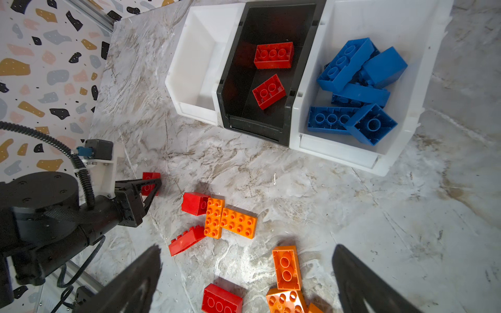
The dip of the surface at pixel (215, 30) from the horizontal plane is 90°.
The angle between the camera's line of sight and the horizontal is 66°.
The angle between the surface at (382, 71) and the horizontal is 3°.
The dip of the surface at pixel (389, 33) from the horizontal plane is 84°.
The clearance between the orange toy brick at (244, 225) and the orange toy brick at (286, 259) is 3.8 cm.
